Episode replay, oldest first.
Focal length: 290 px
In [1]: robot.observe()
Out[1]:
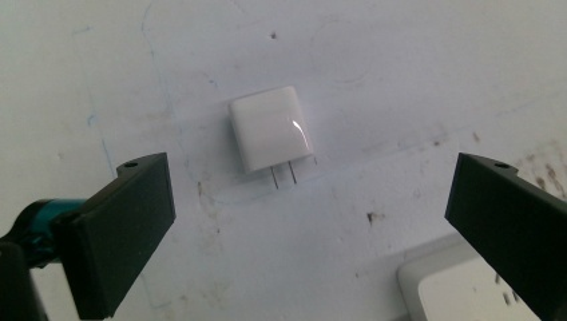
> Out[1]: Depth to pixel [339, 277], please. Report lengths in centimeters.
It's 20.9 cm away.
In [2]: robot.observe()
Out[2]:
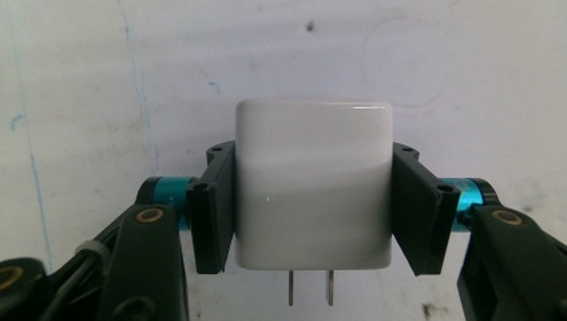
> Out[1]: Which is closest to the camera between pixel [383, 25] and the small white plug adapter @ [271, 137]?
Pretty sure it's the small white plug adapter @ [271, 137].
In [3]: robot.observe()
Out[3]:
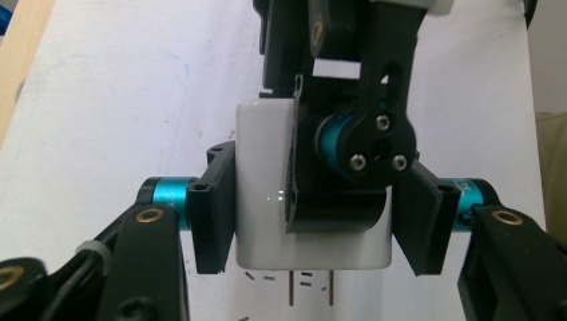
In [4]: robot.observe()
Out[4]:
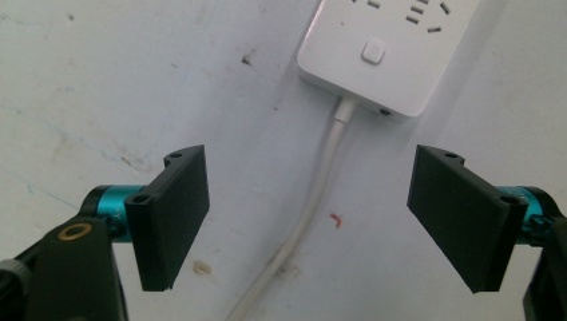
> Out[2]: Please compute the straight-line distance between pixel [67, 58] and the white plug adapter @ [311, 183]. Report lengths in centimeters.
Approximately 13.9 cm.
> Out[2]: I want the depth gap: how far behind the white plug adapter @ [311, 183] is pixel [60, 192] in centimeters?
My estimate is 4.7 cm.
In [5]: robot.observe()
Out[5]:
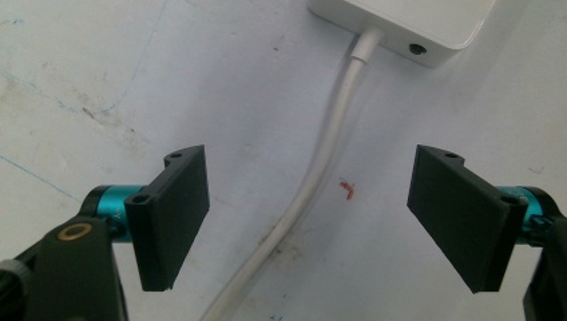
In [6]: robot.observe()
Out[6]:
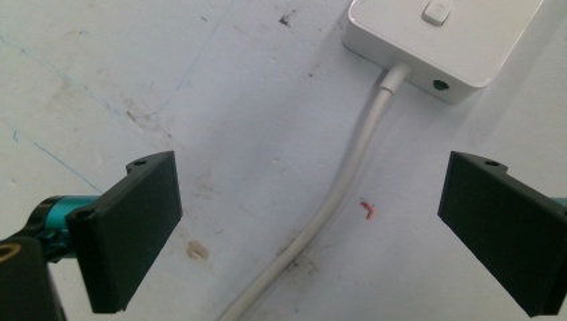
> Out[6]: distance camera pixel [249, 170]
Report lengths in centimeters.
The camera is 19.1 cm from pixel [249, 170].
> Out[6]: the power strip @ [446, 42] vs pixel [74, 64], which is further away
Pixel [74, 64] is more distant.
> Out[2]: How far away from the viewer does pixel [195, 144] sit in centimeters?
Maybe 14.3 cm.
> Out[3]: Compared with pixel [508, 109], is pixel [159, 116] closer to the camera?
No.
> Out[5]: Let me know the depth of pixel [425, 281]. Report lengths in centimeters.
It's 16.9 cm away.
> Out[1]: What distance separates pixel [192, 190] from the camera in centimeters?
It's about 21.0 cm away.
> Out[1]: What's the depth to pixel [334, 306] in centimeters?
20.7 cm or so.
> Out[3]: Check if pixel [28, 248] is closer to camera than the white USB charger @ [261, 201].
No.
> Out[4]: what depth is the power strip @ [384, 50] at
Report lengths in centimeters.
Looks like 17.6 cm.
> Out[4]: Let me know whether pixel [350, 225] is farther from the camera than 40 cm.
No.
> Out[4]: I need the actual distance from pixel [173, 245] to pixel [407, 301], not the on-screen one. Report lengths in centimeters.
Close to 19.4 cm.
